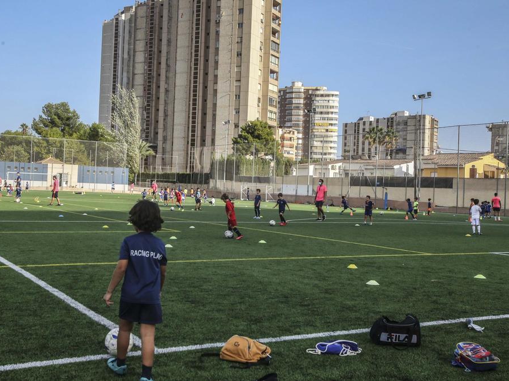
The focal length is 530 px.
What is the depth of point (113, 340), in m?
5.184
